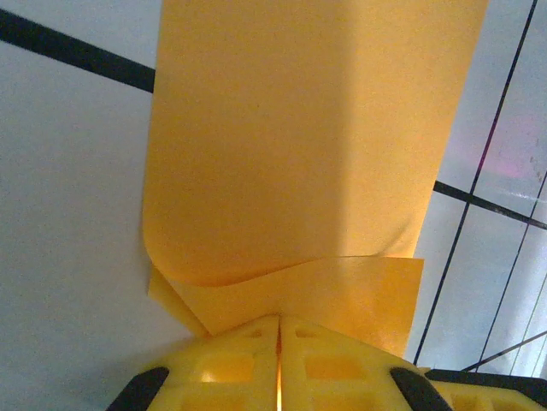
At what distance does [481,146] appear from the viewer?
0.472ft

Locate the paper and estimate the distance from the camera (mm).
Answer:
[308,154], 84 mm

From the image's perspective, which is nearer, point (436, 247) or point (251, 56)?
point (251, 56)

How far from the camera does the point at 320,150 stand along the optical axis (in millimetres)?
87

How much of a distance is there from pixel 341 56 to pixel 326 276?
59 mm

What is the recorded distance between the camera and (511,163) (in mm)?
169

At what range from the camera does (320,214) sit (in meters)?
0.09

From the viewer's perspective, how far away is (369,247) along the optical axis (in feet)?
0.36

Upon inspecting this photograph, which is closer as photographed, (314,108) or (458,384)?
(314,108)

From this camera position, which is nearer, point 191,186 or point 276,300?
point 191,186

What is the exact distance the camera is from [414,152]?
0.11m

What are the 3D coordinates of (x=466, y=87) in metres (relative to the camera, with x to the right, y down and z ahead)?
(0.072, -0.044, 0.123)

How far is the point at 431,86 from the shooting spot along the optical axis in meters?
0.11

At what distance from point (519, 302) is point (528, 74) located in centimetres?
17.5

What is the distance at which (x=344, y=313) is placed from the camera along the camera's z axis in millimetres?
107

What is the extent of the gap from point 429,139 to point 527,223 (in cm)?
14.7

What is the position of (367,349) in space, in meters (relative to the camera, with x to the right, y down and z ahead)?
(0.020, 0.030, 0.071)

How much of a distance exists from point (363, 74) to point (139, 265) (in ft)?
0.24
